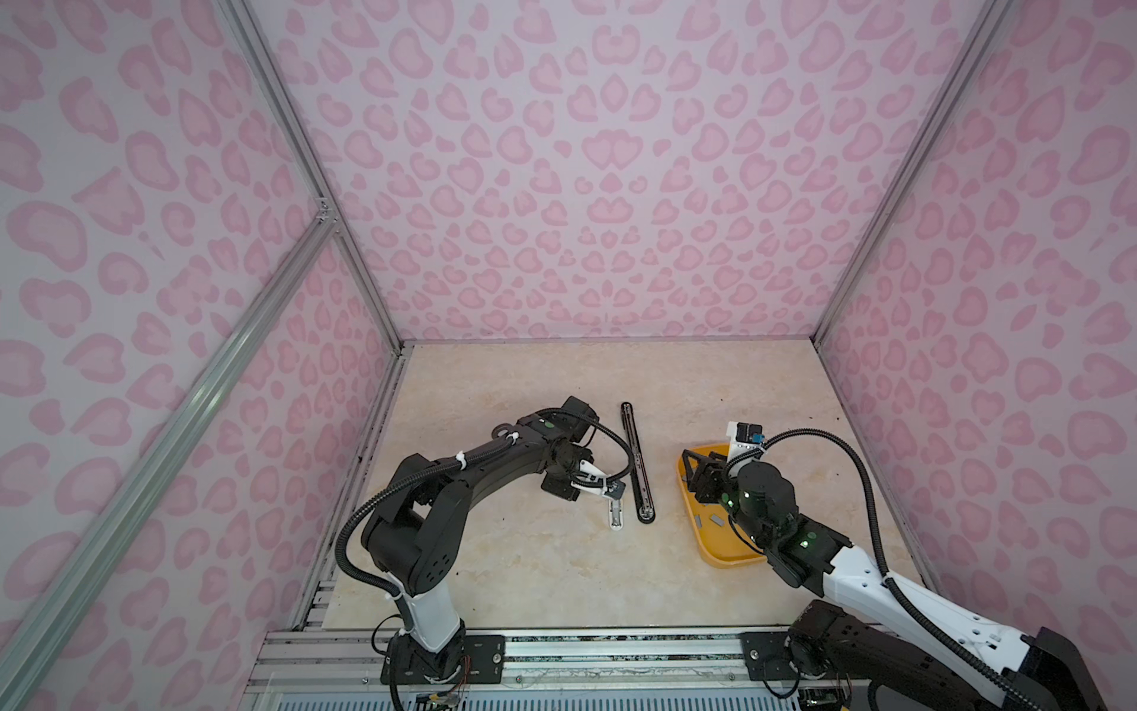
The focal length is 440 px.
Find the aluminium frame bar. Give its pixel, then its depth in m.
(320, 223), 0.911 m
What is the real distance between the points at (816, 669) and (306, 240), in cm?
115.3
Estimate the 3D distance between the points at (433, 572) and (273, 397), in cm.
54.2
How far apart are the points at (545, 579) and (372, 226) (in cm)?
84.4
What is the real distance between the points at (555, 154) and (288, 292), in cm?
56.7
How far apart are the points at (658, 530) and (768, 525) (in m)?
0.333
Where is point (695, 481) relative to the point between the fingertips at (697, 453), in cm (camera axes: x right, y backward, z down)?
-2.4, 8.2, 3.3
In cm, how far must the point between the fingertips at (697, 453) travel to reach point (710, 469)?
11.0
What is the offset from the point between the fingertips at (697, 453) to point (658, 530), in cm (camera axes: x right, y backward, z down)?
-5.6, -8.9, 17.1
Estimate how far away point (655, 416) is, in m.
1.072
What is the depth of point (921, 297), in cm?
90.9
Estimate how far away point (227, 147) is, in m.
0.699
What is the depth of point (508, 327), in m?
1.242
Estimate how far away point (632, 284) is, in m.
1.134
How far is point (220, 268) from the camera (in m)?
0.694
